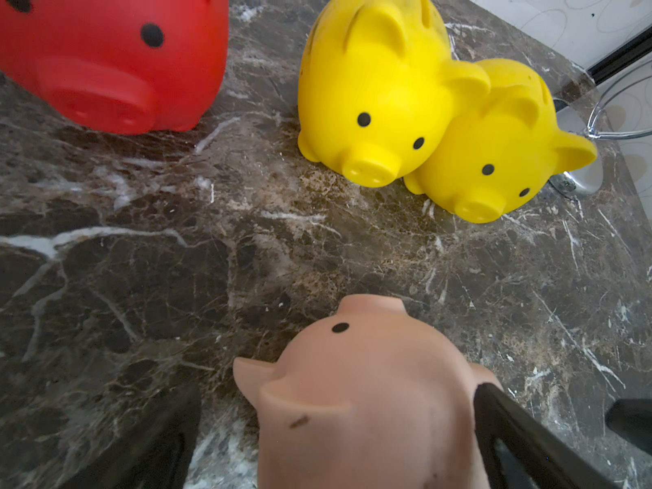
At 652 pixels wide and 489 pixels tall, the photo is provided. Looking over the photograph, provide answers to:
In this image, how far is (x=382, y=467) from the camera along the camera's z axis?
8.3 cm

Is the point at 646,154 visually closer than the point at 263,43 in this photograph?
No

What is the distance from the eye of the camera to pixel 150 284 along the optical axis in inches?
6.05

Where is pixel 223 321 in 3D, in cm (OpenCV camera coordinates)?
(-6.0, 4.2, 16.3)

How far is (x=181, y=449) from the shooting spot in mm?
85

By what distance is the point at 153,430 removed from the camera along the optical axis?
0.240 feet

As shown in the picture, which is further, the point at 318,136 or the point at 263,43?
the point at 263,43

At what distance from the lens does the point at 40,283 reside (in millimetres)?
136

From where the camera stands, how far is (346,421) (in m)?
0.084

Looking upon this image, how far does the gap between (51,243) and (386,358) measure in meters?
0.169

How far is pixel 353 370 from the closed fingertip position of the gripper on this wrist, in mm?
11

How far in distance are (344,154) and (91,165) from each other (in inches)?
5.61

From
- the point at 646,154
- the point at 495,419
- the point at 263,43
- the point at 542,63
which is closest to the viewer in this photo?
the point at 495,419

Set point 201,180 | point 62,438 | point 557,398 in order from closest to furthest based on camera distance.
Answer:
point 62,438
point 201,180
point 557,398

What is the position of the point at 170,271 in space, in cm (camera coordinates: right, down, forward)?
(-8.8, 1.4, 15.9)

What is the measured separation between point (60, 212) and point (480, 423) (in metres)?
0.210

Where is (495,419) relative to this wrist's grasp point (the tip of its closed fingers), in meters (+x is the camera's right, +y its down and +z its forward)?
(0.048, 0.000, -0.014)

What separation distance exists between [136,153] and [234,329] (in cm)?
11.5

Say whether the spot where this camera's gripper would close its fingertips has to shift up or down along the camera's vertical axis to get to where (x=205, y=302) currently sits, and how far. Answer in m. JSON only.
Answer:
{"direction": "up", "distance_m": 0.019}

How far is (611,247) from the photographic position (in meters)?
0.386

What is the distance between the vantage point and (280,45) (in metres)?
0.233

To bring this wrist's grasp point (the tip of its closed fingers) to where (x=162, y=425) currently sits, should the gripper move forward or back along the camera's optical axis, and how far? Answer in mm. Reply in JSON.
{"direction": "back", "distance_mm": 20}

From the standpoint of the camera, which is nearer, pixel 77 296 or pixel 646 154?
pixel 77 296

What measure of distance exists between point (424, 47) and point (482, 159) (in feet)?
0.261

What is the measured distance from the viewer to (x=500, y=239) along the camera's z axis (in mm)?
286

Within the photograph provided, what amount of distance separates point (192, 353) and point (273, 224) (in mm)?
87

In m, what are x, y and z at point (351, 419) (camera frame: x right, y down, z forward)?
(0.008, 0.051, 0.085)
